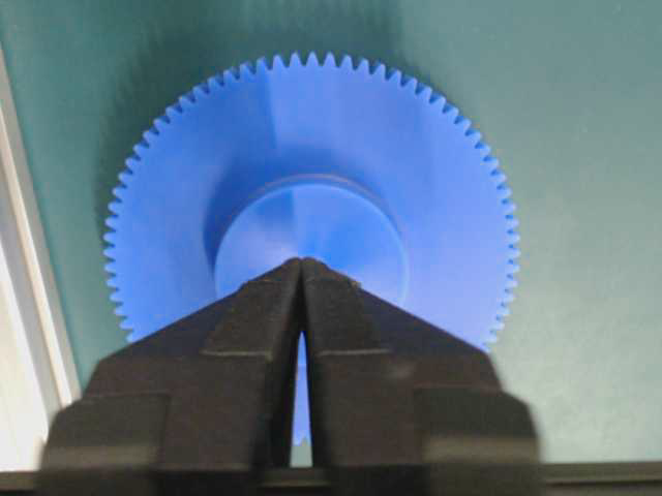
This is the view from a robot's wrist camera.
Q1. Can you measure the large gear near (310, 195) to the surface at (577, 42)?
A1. Somewhere around 3.6 inches.

